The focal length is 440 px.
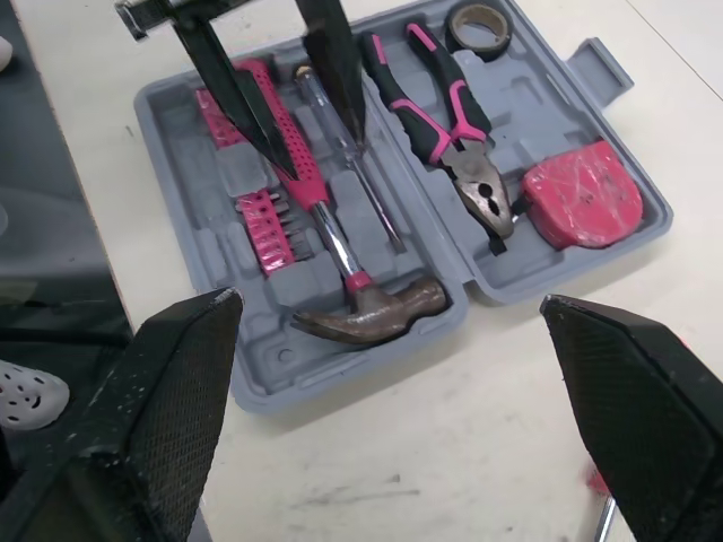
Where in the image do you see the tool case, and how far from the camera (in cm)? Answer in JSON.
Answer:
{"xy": [277, 377], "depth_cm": 20.7}

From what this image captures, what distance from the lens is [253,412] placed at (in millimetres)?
193

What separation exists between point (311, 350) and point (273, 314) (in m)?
0.026

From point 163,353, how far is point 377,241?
16.7 cm

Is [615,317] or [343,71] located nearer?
[615,317]

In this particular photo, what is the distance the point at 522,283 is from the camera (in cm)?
22.0

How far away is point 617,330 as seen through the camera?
0.075m

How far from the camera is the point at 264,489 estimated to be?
0.648ft

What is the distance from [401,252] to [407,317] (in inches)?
1.37

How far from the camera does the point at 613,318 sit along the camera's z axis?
0.257 feet

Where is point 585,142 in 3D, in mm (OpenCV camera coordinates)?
(131, -76, 256)

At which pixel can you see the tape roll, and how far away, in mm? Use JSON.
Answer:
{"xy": [479, 22], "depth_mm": 288}

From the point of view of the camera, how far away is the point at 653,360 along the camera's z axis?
0.219 ft

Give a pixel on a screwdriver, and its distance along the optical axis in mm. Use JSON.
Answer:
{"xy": [371, 193], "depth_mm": 236}

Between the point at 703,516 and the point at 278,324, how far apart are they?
0.584ft

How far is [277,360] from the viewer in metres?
0.209

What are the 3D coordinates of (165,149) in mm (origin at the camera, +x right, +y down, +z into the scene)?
(-108, -68, 243)

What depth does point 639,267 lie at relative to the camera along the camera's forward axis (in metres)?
0.241

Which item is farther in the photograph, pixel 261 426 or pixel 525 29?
pixel 525 29
